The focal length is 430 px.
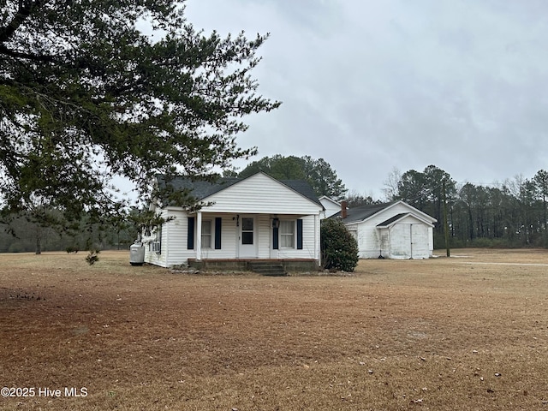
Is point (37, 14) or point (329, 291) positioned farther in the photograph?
point (329, 291)

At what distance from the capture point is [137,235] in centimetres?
723

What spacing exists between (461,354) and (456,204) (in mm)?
68020

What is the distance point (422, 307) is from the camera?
9.09 metres

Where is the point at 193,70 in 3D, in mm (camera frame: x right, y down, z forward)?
(-1532, -2580, 8305)

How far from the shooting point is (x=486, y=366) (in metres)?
5.12

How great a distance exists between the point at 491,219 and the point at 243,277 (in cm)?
6244

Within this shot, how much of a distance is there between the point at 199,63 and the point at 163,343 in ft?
16.9

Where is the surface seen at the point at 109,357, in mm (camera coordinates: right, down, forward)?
(-1985, 1830, 5227)

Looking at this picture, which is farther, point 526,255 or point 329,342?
point 526,255

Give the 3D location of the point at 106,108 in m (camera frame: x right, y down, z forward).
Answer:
(-2.49, -1.44, 6.45)

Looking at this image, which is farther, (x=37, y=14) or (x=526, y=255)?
(x=526, y=255)

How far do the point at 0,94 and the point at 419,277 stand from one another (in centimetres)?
1560

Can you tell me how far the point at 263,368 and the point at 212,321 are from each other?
246cm

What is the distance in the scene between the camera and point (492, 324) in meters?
7.46

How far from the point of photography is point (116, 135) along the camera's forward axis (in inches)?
241

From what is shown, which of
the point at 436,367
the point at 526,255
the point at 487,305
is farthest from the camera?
the point at 526,255

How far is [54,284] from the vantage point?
1312 centimetres

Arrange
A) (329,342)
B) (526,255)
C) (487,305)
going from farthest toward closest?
(526,255) > (487,305) > (329,342)

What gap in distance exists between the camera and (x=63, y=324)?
688 centimetres

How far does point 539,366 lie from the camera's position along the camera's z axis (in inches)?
202

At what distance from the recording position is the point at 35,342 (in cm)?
579

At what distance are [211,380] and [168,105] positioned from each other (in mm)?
5212
